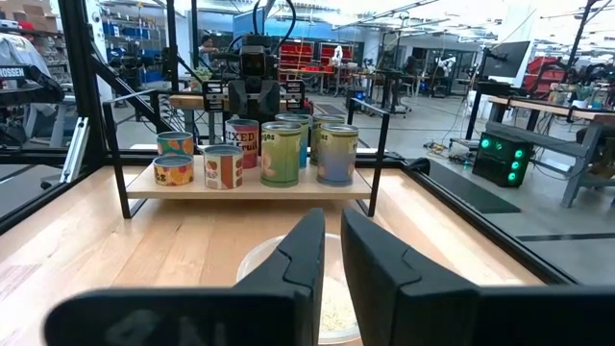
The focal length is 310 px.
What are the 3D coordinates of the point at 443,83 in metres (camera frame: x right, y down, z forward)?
(2.246, -1.499, 5.138)

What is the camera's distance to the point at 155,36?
4.099 meters

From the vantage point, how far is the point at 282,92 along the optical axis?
1.970ft

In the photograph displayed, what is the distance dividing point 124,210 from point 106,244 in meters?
0.080

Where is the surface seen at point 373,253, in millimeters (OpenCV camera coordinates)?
(15, 19, 73)

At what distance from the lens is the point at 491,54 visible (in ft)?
13.913

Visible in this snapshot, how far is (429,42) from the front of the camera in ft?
16.096

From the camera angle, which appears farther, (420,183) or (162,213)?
(420,183)

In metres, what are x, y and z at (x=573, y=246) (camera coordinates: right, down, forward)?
(2.151, 0.597, 2.491)

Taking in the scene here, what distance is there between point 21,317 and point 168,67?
2654 mm

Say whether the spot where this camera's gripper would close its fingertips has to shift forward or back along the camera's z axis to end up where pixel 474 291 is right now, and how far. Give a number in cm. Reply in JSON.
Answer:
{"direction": "back", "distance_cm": 7.1}

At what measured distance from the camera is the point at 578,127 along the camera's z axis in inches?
131.83

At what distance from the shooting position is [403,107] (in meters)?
5.321

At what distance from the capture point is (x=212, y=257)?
0.401m

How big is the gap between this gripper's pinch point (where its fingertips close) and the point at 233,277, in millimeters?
296

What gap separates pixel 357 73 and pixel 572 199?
3127 millimetres

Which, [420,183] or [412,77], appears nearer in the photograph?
[420,183]

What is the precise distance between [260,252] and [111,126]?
11.55 inches

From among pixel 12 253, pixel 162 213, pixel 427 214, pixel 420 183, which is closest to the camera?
pixel 12 253

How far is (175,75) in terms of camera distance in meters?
2.435

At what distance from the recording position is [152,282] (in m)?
0.350

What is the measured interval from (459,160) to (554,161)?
1126 millimetres

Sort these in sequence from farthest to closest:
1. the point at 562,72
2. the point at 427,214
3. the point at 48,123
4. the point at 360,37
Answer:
the point at 360,37
the point at 562,72
the point at 48,123
the point at 427,214

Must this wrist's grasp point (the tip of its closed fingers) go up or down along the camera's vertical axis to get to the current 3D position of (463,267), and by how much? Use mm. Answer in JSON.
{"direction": "down", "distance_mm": 108}

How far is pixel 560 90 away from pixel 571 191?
1.047 m

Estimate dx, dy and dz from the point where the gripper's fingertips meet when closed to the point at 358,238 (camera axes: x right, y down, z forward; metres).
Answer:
(0.003, -0.001, -0.025)

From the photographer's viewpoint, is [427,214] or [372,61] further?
[372,61]
